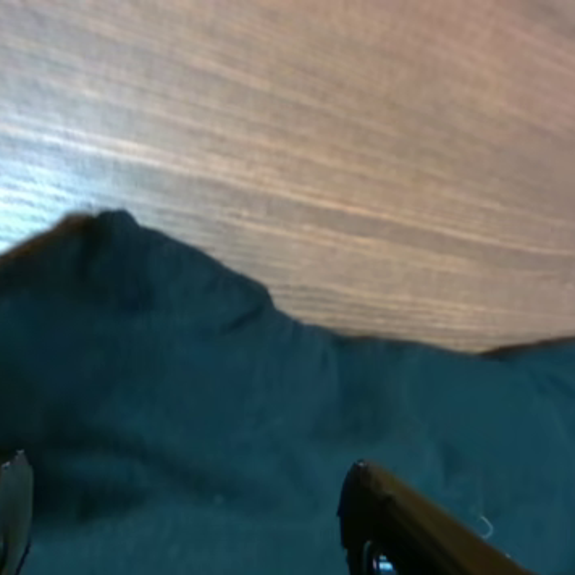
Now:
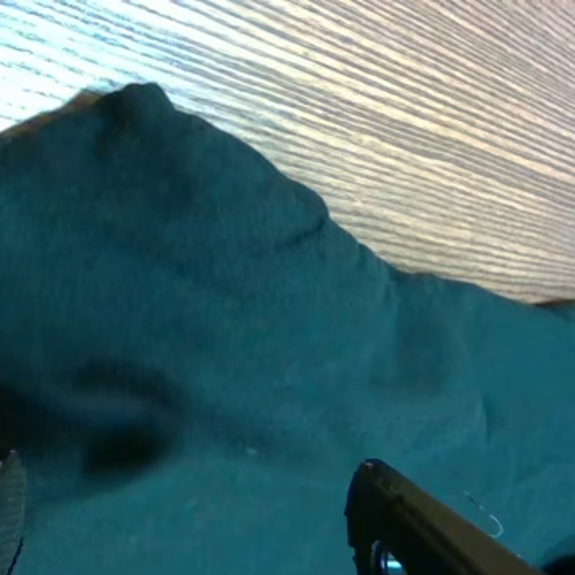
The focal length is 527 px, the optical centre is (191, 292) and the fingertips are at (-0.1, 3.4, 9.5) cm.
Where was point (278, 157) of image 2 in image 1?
[229, 250]
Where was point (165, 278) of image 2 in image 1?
[136, 360]
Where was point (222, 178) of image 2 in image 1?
[176, 280]
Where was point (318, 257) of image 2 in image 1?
[259, 335]
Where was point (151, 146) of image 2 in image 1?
[120, 259]
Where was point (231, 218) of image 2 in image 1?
[186, 310]
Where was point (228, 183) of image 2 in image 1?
[182, 283]
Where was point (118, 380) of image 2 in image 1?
[104, 445]
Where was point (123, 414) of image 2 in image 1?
[109, 473]
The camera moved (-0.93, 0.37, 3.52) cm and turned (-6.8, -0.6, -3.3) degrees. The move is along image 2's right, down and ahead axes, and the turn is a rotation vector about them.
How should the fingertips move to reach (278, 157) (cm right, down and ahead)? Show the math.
Match in image 1: (229, 250)
Lens distortion: small
Corrected for the turn = (229, 250) rotated by (6.8, 0.6, 3.3) degrees = (239, 189)
Parallax in x = 239 − 278 = -39 px
Pixels from centre = 239 − 191 = 48 px
Depth = (focal length × move right − pixels from centre × move ahead) / parallax = (527 × (-0.93) − 48 × 3.52) / (-39) = (-490.11 − 168.96) / (-39) = -659.07 / (-39) = 16.9 cm
Right of the camera = (x − centre x) × depth / focal length = (278 − 191) × 16.9 / 527 = 2.8 cm
Down from the camera = (y − centre y) × depth / focal length = (157 − 292) × 16.9 / 527 = -4.3 cm
Offset = (right, down, depth) − fingertips = (2.8, -4.3, 16.9) − (-0.1, 3.4, 9.5) = (2.9, -7.7, 7.4) cm
Is that point where the fingertips would close? no
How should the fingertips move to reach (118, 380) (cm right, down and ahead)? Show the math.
Match in image 1: (104, 445)
Lens distortion: small
Corrected for the turn = (104, 445) rotated by (6.8, 0.6, 3.3) degrees = (105, 374)
Parallax in x = 105 − 118 = -13 px
Pixels from centre = 105 − 191 = -86 px
Depth = (focal length × move right − pixels from centre × move ahead) / parallax = (527 × (-0.93) − (-86) × 3.52) / (-13) = (-490.11 − (-302.72)) / (-13) = -187.39 / (-13) = 14.4 cm
Right of the camera = (x − centre x) × depth / focal length = (118 − 191) × 14.4 / 527 = -2.0 cm
Down from the camera = (y − centre y) × depth / focal length = (380 − 292) × 14.4 / 527 = 2.4 cm
Offset = (right, down, depth) − fingertips = (-2.0, 2.4, 14.4) − (-0.1, 3.4, 9.5) = (-1.9, -1.0, 4.9) cm
Is that point where the fingertips would close? no
